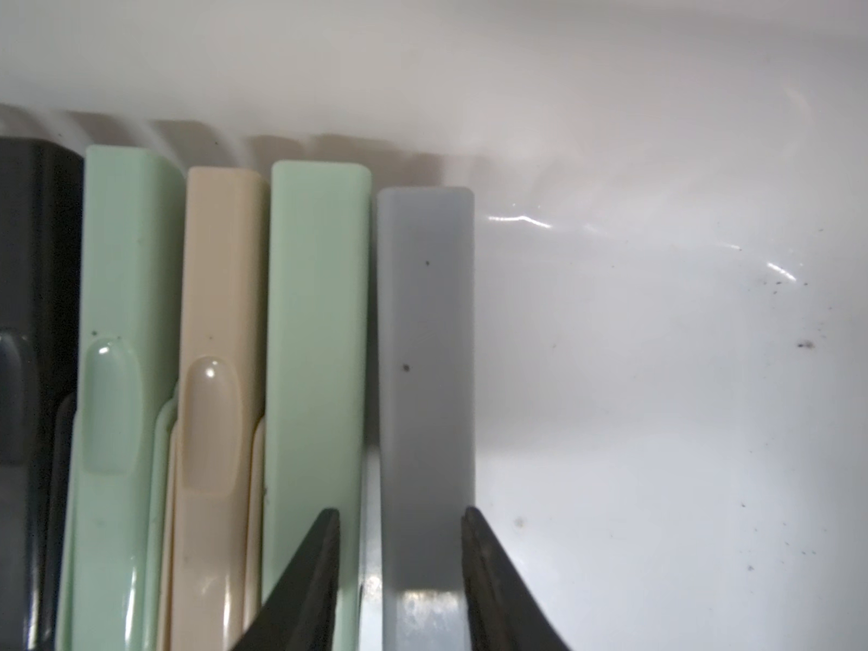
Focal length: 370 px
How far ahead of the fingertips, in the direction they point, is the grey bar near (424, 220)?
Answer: 1.4 inches.
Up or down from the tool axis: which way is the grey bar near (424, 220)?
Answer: Up.
